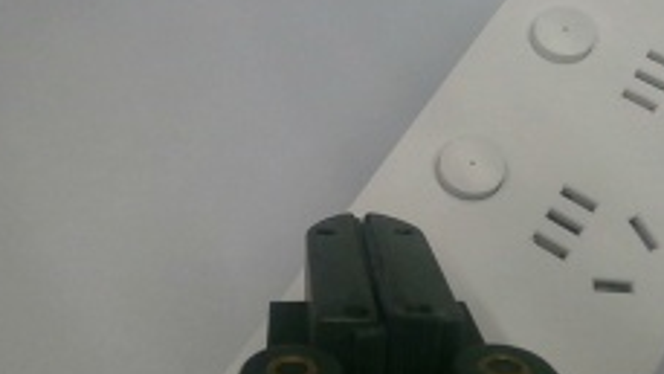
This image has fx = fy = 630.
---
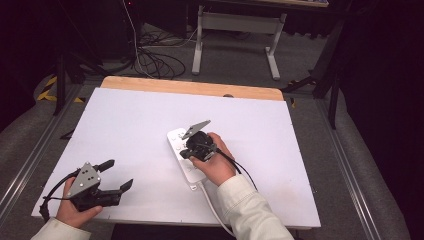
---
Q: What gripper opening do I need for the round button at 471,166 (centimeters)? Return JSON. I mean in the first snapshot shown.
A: {"value_cm": 1.5}
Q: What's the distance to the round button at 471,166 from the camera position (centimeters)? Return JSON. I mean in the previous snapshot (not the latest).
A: {"value_cm": 13.5}
